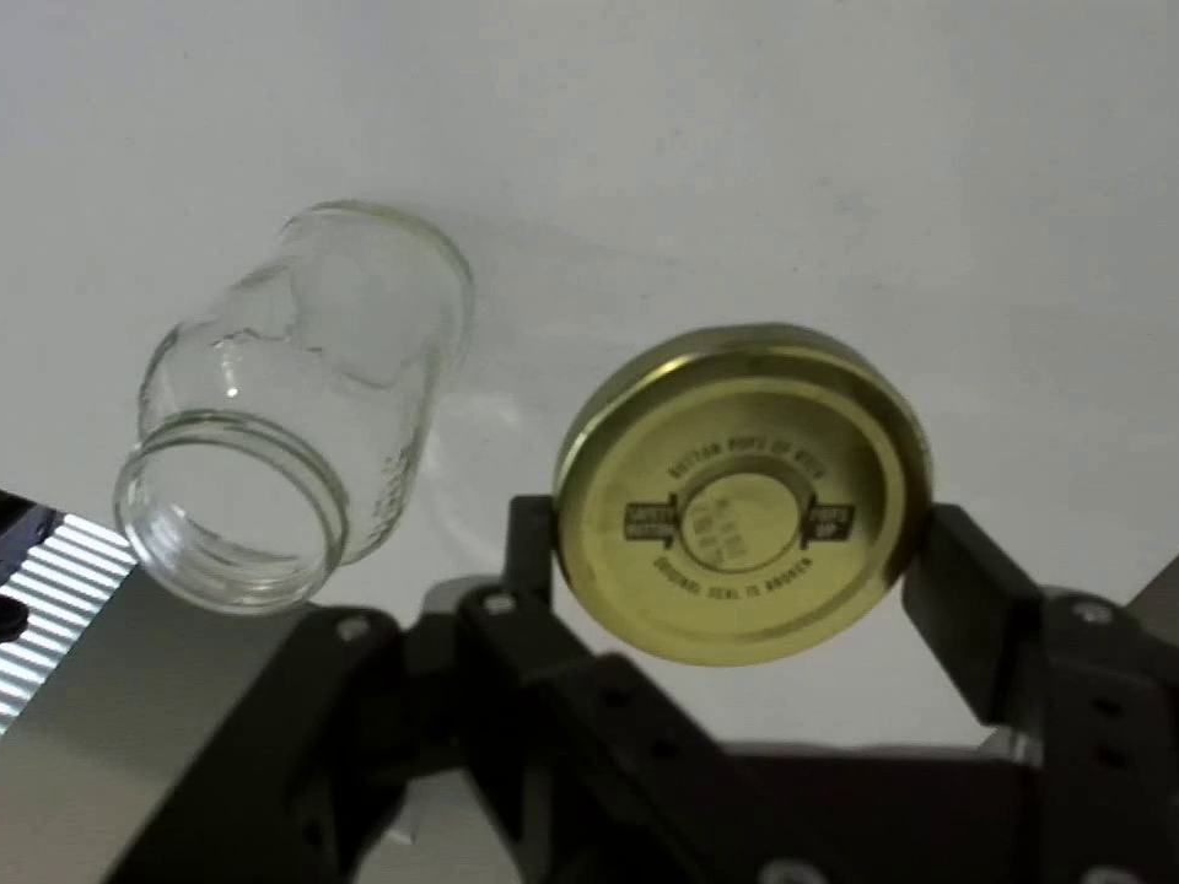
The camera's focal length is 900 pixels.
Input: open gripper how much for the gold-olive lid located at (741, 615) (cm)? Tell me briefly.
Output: I'd put it at 6.6 cm.
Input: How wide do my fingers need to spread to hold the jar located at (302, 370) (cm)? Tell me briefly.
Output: Looks like 8.1 cm.
